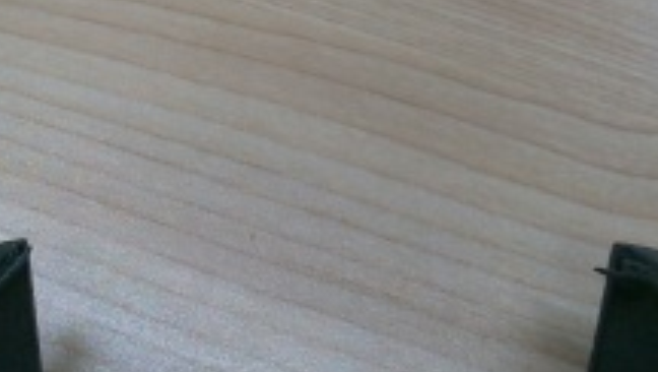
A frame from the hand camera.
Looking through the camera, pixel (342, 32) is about 138 mm away.
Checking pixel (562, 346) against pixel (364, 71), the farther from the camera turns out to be pixel (364, 71).
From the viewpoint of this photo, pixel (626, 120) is 132 mm away.
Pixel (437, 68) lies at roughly 135 mm from the camera.
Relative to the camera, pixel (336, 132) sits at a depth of 125 mm.
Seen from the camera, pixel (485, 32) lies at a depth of 141 mm.
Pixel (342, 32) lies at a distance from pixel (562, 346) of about 72 mm.
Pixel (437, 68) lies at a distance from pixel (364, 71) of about 14 mm.
